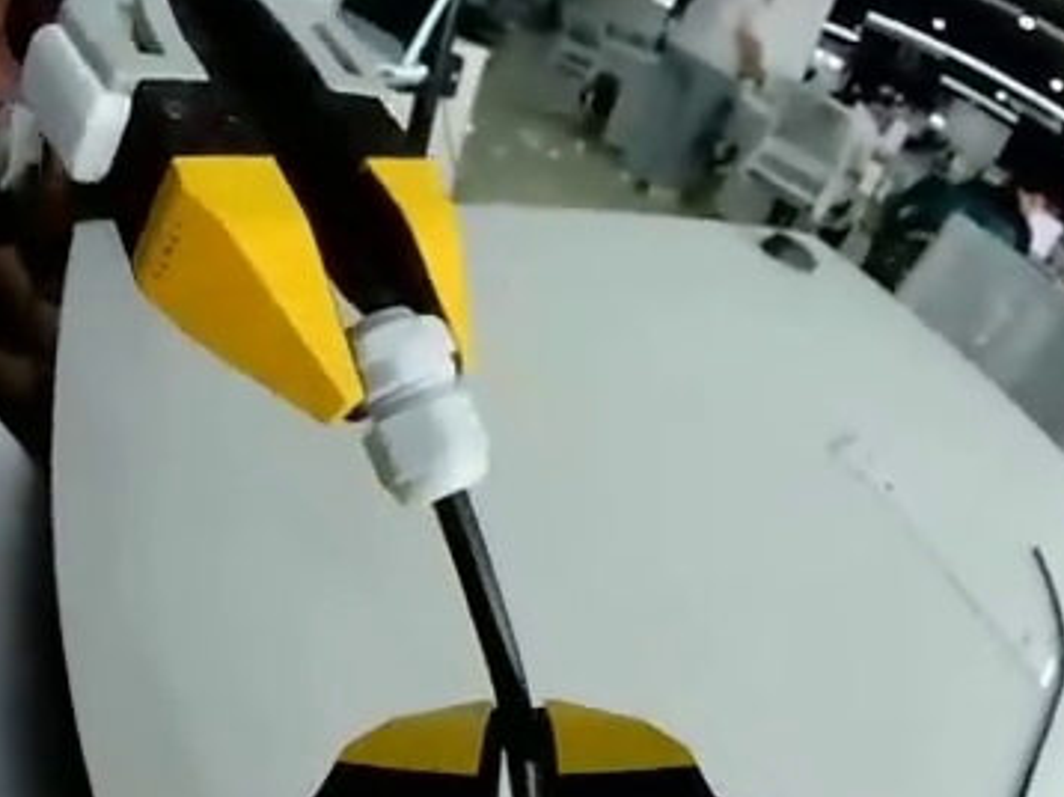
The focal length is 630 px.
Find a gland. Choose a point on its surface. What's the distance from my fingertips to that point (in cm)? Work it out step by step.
Where the fingertips would meet: pixel (515, 687), depth: about 12.5 cm
Gland: pixel (414, 414), depth: about 10.1 cm
Ahead = object depth - fingertip depth = 10.1 - 12.5 = -2.4 cm
Right of the fingertips: about -1.7 cm
Down from the fingertips: about -5.9 cm
Straight-line distance = sqrt(ahead^2 + right^2 + down^2) = sqrt((-2.4)^2 + (-1.7)^2 + (-5.9)^2) = 6.6 cm
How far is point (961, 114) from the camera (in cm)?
332.5
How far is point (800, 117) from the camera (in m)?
2.469
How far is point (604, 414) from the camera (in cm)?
45.5
